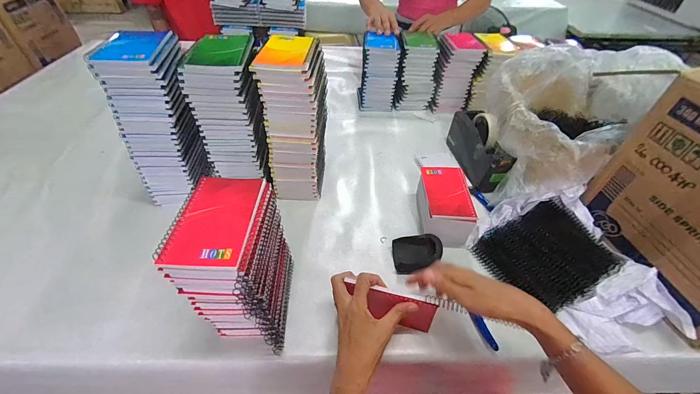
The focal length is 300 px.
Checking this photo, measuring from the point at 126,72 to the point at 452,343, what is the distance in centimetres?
61.6

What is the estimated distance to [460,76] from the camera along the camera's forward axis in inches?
32.58

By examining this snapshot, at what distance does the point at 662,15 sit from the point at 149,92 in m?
2.829

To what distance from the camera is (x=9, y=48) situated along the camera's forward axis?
948mm

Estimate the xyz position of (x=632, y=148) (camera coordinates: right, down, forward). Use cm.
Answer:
(45.7, -7.9, 49.2)

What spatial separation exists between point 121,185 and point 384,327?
1.974ft

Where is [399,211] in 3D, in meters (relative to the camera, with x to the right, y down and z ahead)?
(0.101, 0.030, 0.623)

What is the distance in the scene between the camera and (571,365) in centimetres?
32.4

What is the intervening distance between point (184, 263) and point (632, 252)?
0.672 metres

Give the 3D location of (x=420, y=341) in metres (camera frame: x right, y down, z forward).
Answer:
(0.104, 0.213, 0.449)

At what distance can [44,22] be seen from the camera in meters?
1.046

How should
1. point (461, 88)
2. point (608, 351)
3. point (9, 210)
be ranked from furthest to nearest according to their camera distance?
1. point (461, 88)
2. point (9, 210)
3. point (608, 351)

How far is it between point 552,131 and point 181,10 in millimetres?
1353

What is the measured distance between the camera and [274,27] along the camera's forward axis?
0.858 m

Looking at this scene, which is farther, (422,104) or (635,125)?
(422,104)

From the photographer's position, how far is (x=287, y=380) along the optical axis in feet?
1.520

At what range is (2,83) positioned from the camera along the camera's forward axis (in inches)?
37.04

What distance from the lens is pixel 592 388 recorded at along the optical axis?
1.028 ft

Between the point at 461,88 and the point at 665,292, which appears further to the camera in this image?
the point at 461,88

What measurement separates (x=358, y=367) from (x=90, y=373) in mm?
415

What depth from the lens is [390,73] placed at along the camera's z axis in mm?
810

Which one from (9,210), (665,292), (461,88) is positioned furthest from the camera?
(461,88)
